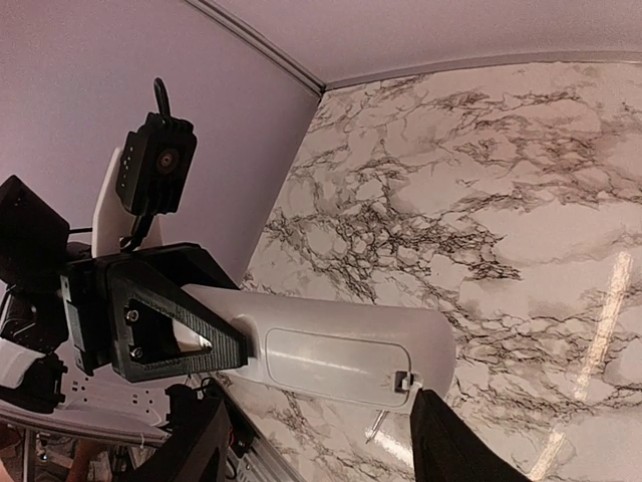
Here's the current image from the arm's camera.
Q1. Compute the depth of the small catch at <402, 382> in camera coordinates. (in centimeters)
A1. 11.6 cm.

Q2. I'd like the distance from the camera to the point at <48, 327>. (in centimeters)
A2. 21.7 cm.

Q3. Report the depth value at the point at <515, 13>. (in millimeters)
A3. 363 mm.

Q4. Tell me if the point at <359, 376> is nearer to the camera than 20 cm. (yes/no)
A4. Yes.

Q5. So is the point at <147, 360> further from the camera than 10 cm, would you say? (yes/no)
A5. Yes.

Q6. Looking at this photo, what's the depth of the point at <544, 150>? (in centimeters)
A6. 35.7 cm.

